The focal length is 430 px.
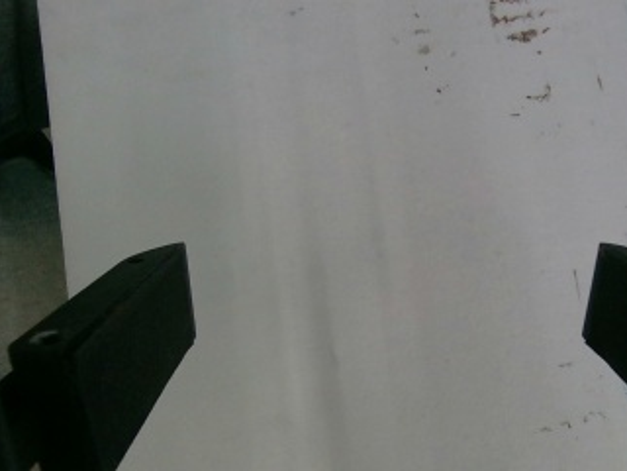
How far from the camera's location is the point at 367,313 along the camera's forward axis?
0.20 metres

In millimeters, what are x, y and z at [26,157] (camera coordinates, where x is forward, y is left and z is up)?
(371, 236, 64)

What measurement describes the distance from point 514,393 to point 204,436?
143 millimetres

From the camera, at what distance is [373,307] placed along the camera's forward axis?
0.649 ft

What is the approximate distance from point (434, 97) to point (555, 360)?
0.464ft

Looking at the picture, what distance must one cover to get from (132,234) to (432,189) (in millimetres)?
142

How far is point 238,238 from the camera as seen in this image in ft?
0.66

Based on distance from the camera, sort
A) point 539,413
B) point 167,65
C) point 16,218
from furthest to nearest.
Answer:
point 16,218
point 167,65
point 539,413

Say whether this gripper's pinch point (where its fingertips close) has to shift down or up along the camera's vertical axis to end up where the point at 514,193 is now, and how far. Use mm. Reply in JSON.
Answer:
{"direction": "up", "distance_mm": 27}

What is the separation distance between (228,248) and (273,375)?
6.2cm

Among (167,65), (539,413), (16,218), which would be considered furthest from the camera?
(16,218)

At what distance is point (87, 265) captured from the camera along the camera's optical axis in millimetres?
201

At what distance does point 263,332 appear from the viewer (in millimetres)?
197

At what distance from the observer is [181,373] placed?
19.5 cm

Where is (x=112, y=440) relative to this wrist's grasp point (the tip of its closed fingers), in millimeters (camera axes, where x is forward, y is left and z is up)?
(-43, 49, -25)

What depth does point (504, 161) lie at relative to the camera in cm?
20.5

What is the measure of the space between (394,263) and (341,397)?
0.07 meters

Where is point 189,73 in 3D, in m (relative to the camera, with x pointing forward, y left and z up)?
(0.211, 0.060, 0.078)

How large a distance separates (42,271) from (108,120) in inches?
5.51

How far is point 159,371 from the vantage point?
8.3cm

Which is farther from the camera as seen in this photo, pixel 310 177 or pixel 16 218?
pixel 16 218

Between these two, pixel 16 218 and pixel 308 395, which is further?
pixel 16 218

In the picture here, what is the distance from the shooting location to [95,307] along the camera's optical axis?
7.2cm

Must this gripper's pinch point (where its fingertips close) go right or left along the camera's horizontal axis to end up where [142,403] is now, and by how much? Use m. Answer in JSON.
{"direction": "left", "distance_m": 0.048}

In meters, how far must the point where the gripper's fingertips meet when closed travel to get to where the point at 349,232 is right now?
0.09

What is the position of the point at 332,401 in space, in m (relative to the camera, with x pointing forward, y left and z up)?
(0.193, -0.009, -0.075)
